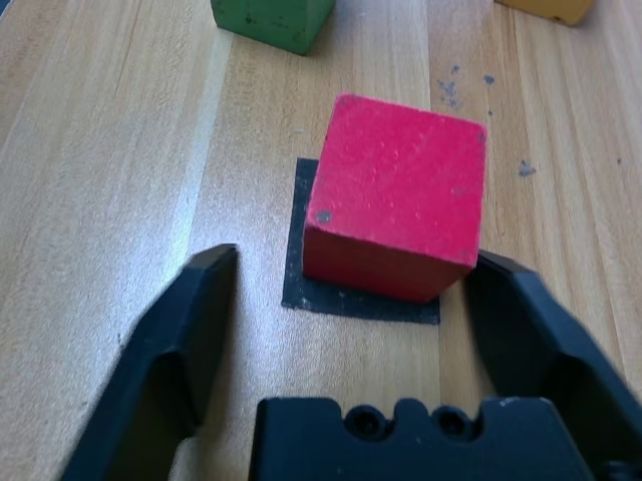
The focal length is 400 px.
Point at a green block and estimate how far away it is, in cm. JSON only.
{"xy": [286, 24], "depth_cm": 15.3}
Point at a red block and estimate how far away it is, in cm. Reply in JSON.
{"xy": [393, 217], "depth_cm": 9.8}
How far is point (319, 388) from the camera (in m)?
0.115
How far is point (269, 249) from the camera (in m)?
0.131
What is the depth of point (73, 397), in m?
0.110
